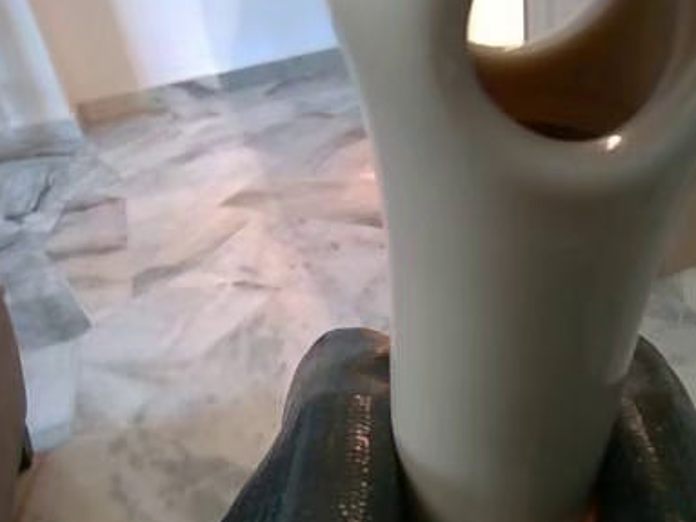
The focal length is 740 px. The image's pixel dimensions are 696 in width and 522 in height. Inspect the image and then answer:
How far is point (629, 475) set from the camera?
0.06 m

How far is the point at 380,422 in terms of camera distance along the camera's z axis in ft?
0.23

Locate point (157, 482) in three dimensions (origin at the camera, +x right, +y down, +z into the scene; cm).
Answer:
(-30.8, 36.2, 122.1)

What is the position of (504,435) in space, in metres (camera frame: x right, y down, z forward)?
(0.013, 0.014, 0.058)

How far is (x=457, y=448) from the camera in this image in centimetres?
6.0

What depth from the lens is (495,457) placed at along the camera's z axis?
5.9 centimetres

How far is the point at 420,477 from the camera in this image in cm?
6.4

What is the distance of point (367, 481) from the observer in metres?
0.06

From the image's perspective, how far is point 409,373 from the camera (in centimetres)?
6.0

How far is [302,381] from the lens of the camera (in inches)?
3.30

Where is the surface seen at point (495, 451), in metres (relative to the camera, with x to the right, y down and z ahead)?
(0.012, 0.016, 0.059)

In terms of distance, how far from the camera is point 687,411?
69 mm
